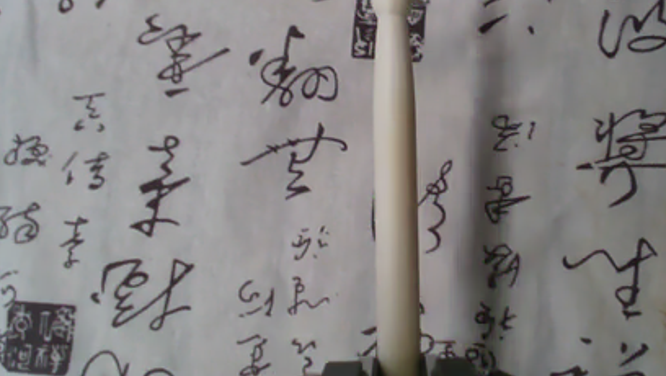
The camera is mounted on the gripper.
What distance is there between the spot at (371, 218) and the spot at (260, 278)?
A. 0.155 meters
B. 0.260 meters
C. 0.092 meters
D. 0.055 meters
D
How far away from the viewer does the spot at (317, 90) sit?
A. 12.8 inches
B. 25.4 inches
A
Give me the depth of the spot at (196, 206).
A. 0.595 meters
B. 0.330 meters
B
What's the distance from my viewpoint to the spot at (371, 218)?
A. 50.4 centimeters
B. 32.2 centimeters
B
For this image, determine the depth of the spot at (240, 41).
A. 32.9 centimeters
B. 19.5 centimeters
A
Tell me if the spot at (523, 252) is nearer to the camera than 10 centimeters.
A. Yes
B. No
B
